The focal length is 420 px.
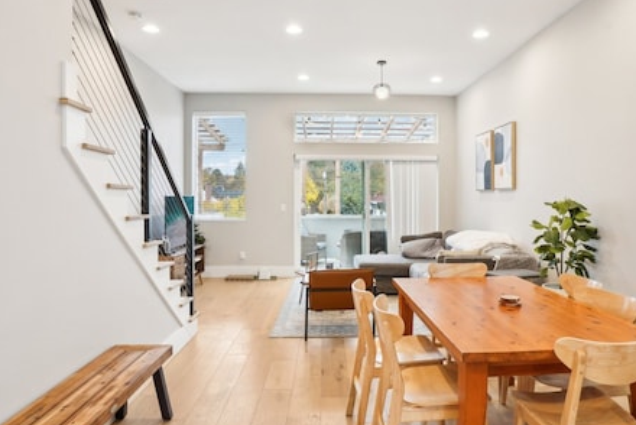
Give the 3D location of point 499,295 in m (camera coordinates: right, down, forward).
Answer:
(1.09, 0.49, 2.44)

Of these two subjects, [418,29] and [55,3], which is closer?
[55,3]

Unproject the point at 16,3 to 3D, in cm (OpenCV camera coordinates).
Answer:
(-126, -88, 182)

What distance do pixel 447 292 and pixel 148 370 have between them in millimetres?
1716

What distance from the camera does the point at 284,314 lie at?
4.84 m

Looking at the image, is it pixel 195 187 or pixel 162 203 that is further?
pixel 195 187

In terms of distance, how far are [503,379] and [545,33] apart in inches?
133

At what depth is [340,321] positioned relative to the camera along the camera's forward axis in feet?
14.9

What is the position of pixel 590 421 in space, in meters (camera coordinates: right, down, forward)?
(1.08, 0.83, 1.62)

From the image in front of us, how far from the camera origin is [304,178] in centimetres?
710

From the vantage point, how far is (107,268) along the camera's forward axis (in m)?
2.60

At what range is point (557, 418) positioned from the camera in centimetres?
164

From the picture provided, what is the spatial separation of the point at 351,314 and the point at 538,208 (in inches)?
92.3

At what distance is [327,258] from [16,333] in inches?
217

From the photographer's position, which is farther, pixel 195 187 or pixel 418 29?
pixel 195 187

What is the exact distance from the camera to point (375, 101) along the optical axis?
691cm

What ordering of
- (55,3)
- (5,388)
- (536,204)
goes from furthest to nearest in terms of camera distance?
(536,204) → (55,3) → (5,388)

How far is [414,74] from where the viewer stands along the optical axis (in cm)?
568

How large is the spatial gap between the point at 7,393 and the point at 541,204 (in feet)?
14.3

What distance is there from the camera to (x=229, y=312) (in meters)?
4.94

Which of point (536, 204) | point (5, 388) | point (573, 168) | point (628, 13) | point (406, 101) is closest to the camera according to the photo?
point (5, 388)

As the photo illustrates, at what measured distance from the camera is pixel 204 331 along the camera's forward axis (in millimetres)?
4248

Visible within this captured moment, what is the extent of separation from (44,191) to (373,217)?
558cm
